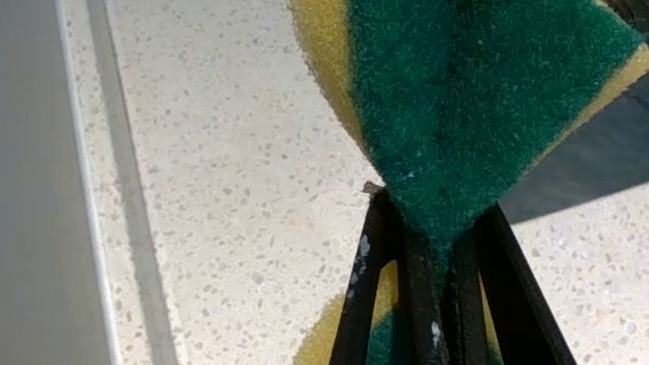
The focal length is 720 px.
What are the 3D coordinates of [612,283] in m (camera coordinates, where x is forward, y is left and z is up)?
(0.318, -0.132, -0.046)

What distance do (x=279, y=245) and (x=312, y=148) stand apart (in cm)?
5.7

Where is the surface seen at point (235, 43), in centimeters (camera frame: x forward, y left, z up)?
(41.8, 5.0, 7.9)

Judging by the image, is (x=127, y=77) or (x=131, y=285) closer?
(x=131, y=285)

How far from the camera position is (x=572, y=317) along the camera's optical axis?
1.018 ft

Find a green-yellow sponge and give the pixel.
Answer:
[460, 66]

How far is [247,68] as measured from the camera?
1.338 ft

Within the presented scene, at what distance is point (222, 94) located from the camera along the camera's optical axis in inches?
15.75

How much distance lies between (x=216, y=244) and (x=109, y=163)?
6.2cm

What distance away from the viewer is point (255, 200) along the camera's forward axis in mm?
363

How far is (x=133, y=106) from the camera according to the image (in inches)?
15.80

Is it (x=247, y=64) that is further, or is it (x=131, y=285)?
(x=247, y=64)

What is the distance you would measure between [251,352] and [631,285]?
0.176 meters

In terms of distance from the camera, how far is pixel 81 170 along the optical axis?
331 millimetres

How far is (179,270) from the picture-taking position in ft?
1.139

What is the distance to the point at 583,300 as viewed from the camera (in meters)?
0.316

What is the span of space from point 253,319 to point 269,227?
0.157ft
